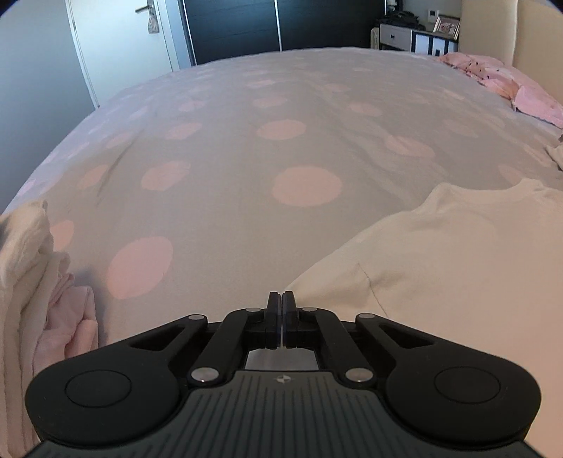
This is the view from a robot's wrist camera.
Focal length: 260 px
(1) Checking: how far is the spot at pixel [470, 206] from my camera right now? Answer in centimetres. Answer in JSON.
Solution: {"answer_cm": 23}
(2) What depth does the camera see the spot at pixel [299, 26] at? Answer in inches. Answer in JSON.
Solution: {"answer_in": 62}
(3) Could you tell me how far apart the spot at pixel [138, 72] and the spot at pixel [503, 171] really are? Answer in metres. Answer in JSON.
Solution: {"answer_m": 2.37}
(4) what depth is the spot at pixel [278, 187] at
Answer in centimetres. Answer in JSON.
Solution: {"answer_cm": 27}
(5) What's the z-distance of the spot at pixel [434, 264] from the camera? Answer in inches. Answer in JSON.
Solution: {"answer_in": 7}
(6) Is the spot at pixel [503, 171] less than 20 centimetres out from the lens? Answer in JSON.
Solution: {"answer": false}
